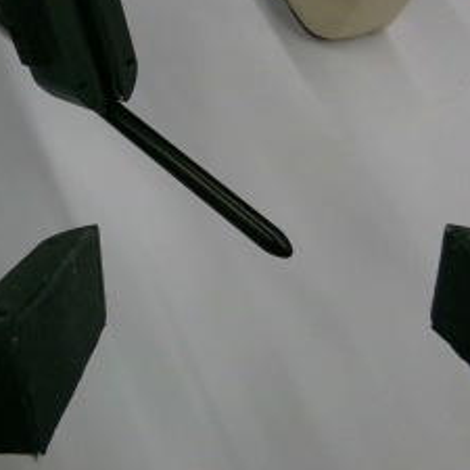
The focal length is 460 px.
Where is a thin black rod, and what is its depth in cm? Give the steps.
Pixel: (157, 147)
Endpoints: (108, 108), (289, 253)
Apparent size = √((289 - 108)² + (253 - 108)²) = 232 px
Actual size ≈ 7.2 cm
Depth = focal length · actual size / apparent size = 460 · 7.2 / 232 = 14.3 cm
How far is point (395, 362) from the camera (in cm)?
22.4
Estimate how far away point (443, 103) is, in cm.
32.1
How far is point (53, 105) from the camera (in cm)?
23.4
